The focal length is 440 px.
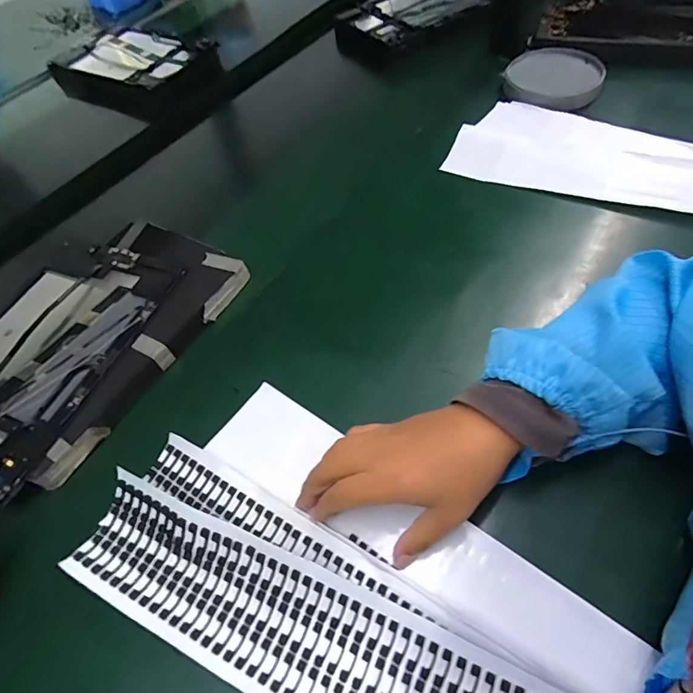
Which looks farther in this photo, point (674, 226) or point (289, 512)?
point (674, 226)

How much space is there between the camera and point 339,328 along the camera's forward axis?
0.381 meters

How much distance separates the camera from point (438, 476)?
0.801 ft

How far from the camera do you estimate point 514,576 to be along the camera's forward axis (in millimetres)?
261

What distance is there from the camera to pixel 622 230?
0.405 metres

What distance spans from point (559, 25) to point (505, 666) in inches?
28.83

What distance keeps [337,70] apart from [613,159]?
0.495 m

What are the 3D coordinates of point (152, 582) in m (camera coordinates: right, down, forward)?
(-0.122, 0.149, 0.279)

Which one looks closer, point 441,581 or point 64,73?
point 441,581

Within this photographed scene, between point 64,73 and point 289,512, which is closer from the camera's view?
point 289,512

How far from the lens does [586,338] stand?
0.837 ft

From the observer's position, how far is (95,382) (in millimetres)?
368

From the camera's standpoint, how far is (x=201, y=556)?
280 mm

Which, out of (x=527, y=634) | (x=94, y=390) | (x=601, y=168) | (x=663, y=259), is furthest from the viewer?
(x=601, y=168)

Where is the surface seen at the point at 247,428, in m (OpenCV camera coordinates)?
(-0.076, 0.064, 0.345)

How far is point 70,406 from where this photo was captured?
0.358 meters

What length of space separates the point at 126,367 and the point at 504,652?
0.339m

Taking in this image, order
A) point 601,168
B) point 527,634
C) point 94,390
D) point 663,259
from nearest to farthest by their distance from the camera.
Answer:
point 527,634 → point 663,259 → point 94,390 → point 601,168

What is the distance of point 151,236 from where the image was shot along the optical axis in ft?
1.534

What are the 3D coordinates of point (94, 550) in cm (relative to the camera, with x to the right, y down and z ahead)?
(-16.5, 13.4, 29.3)

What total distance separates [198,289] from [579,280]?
34.2 centimetres

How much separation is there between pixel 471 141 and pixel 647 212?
0.197 metres

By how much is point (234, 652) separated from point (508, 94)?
24.23 inches
